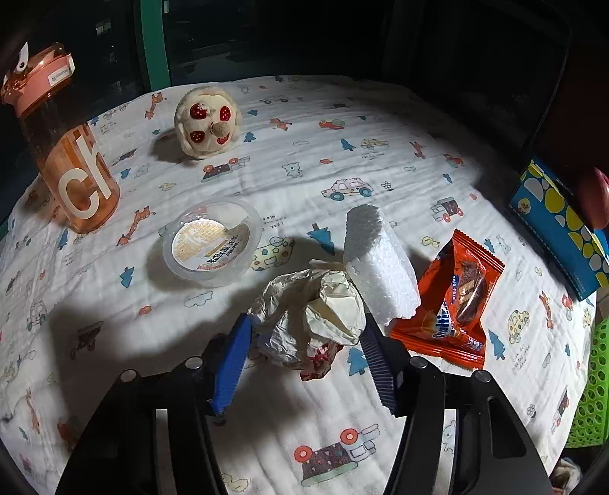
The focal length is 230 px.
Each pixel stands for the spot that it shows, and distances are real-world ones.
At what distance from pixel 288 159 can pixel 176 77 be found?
12.34 inches

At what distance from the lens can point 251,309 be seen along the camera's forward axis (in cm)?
12.3

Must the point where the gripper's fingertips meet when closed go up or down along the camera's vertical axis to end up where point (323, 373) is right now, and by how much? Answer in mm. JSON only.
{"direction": "down", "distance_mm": 25}

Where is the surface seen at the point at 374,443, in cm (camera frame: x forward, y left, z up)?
(10.7, -4.4, -11.4)

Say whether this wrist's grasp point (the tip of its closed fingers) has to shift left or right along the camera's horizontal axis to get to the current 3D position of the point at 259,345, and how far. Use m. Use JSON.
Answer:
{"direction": "left", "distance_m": 0.023}

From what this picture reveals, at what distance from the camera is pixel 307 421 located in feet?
0.379

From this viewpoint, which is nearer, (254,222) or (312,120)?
(254,222)

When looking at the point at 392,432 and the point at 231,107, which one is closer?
the point at 392,432

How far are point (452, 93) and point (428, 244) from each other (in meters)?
0.575

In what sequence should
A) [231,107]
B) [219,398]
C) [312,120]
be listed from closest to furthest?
[219,398] < [231,107] < [312,120]

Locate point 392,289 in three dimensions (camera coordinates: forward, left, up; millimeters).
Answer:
(113, -45, -15)

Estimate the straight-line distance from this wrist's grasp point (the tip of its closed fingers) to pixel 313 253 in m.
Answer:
0.065

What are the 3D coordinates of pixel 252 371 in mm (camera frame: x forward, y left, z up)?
(131, 32, -69)

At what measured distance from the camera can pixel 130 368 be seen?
118mm

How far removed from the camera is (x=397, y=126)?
0.336 metres

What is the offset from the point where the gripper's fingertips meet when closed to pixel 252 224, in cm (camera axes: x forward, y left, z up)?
(2.1, 3.4, 5.8)

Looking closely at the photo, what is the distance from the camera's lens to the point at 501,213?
0.237 meters

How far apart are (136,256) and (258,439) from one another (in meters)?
0.172

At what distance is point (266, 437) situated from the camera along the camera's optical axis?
10.8 cm

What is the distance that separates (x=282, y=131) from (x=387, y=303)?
27.2cm

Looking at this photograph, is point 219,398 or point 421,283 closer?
point 219,398

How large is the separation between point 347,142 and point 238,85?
267 mm

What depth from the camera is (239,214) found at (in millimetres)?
162

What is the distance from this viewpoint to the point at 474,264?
0.495 feet

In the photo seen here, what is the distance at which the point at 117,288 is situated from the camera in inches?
5.87

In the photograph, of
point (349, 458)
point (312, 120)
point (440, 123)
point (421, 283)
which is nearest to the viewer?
point (349, 458)

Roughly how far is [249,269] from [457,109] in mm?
677
